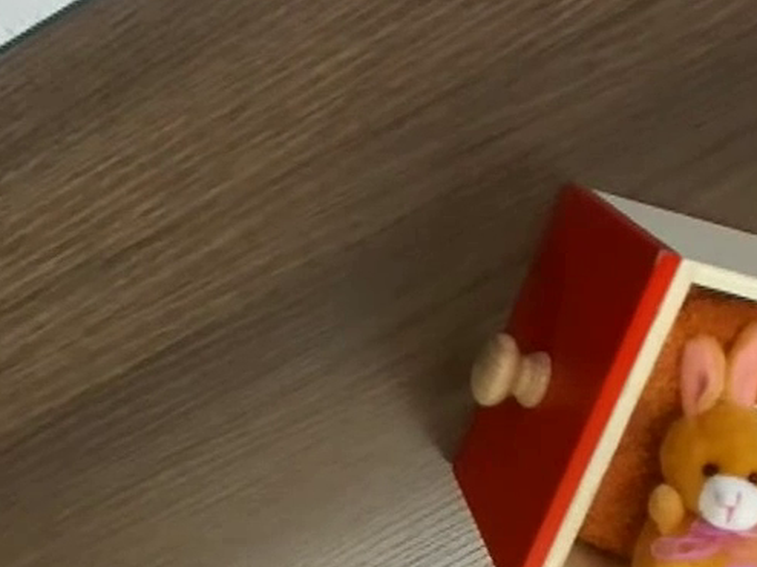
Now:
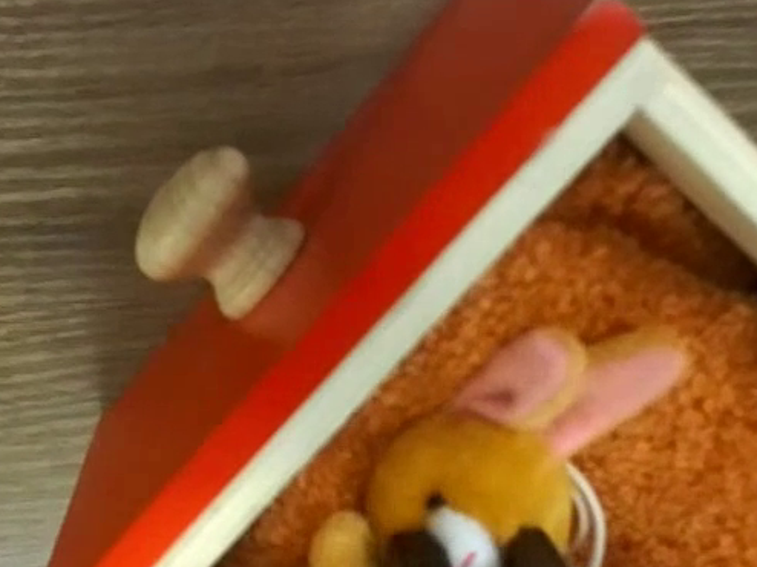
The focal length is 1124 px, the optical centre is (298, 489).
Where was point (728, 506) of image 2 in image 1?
out of view
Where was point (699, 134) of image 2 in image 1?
[732, 285]
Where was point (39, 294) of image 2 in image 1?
[404, 426]
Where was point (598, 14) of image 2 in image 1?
[673, 260]
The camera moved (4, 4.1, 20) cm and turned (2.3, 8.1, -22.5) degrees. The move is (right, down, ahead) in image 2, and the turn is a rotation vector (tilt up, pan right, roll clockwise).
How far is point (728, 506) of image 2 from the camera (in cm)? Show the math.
Match in image 1: out of view, so can't triangulate
Estimated depth ~ 18.4 cm
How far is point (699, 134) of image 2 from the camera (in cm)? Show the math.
Match in image 1: (732, 285)
Lens distortion: small
With the camera's turn undone = (732, 285) rotated by (-2.3, -8.1, 22.5) degrees = (594, 481)
Disparity in y = 481 - 134 = 347 px
Pixels from centre = 481 - 489 = -8 px
Depth = (focal length * move down - pixels from centre * move ahead) / disparity = (1124 * 4.1 - (-8) * 20) / 347 = (4608.4 - (-160)) / 347 = 4768.4 / 347 = 13.7 cm
